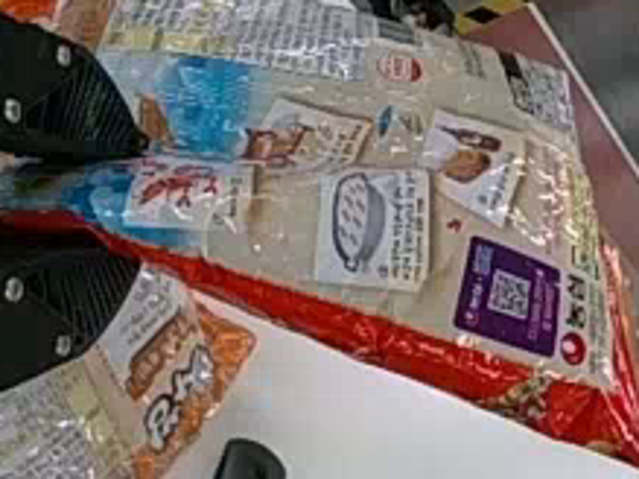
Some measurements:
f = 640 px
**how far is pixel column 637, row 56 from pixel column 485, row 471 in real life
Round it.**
5.2 m

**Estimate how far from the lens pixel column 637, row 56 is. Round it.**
4.9 m

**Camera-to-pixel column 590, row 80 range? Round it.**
3.7 m

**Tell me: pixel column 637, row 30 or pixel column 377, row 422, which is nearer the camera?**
pixel column 377, row 422

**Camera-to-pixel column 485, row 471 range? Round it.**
0.6 m

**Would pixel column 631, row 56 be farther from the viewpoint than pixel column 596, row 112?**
yes

